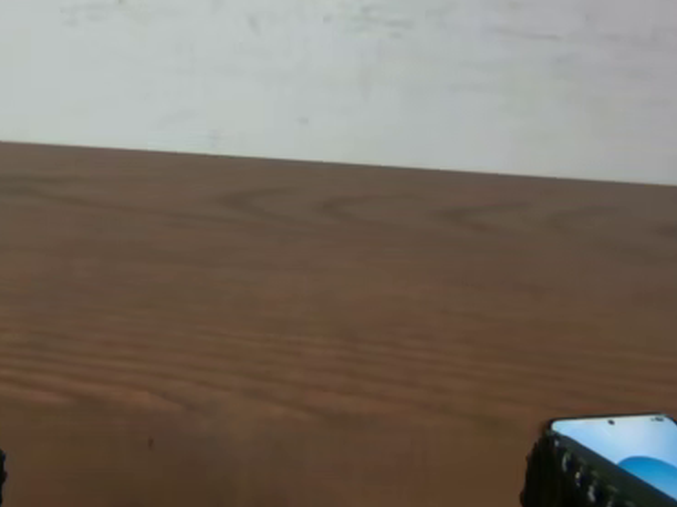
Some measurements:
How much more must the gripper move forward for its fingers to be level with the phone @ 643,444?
About 16.1 cm
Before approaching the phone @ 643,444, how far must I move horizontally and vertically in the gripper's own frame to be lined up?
Right by 19.5 cm / down by 15.1 cm
